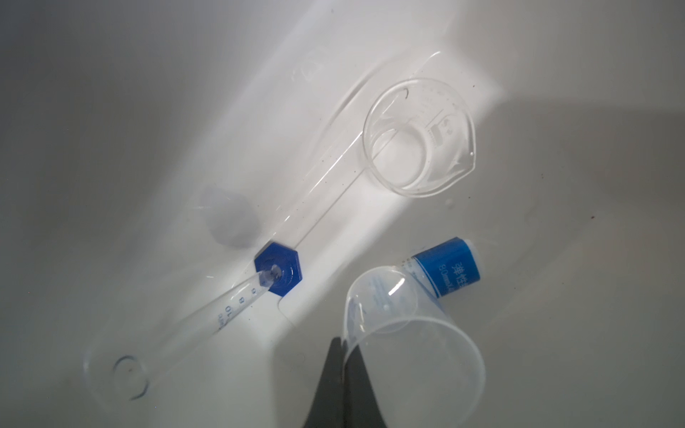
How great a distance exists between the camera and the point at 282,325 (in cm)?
21.3

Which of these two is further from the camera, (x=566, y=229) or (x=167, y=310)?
(x=167, y=310)

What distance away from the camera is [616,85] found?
174 mm

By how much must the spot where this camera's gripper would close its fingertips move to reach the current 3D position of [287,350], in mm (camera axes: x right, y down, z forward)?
(-48, 62, 120)

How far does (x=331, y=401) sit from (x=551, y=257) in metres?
0.209

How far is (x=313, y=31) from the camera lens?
191 mm

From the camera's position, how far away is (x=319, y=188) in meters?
0.201

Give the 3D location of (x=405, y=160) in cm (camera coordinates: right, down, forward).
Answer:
(5.1, -4.0, 19.3)

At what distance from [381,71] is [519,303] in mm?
207

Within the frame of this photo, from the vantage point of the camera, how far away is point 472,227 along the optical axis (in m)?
0.193

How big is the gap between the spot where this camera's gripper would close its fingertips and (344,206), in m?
0.121

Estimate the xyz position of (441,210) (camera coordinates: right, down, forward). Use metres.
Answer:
(0.079, -0.003, 0.194)

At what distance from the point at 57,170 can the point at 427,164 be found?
13.54 inches

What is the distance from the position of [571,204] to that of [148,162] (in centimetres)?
35.6

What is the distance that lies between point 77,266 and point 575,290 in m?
0.445

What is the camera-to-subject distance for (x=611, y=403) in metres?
0.194

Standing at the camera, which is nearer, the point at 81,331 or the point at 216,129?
the point at 216,129

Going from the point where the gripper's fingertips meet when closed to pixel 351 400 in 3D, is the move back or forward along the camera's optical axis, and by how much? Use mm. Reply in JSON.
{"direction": "back", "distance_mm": 30}

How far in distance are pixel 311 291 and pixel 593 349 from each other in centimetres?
23.2

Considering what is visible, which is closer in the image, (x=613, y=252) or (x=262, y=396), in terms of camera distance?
(x=613, y=252)

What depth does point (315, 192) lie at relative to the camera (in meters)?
0.202

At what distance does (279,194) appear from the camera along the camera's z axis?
207mm

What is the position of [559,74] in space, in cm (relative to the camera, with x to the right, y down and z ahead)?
(16.0, -9.6, 17.6)

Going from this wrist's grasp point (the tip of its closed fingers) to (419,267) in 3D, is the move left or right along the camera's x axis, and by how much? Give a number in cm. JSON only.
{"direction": "right", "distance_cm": 5.6}

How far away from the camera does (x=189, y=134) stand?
21.3 cm
